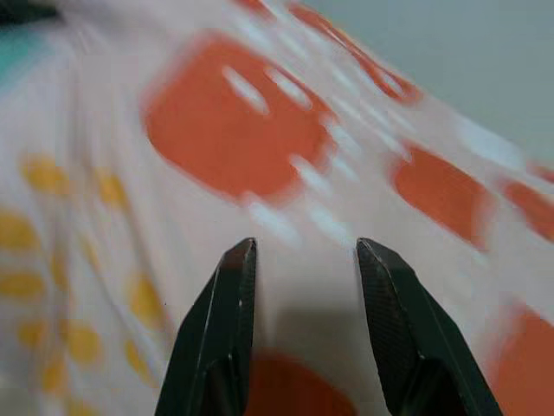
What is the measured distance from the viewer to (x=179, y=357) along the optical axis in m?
0.069

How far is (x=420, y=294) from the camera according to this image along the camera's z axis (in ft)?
0.260

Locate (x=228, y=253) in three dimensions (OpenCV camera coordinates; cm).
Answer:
(-1.3, 1.4, 9.6)

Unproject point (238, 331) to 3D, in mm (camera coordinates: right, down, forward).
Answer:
(-8, 27, 74)

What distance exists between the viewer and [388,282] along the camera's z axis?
8.3cm

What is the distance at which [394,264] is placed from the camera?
0.289ft

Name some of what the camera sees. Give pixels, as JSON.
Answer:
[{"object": "orange-printed cover", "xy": [235, 121]}]

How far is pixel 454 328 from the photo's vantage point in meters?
0.073

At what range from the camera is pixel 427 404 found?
0.070 metres

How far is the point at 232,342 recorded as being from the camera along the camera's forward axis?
0.230 feet

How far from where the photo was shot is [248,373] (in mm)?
78
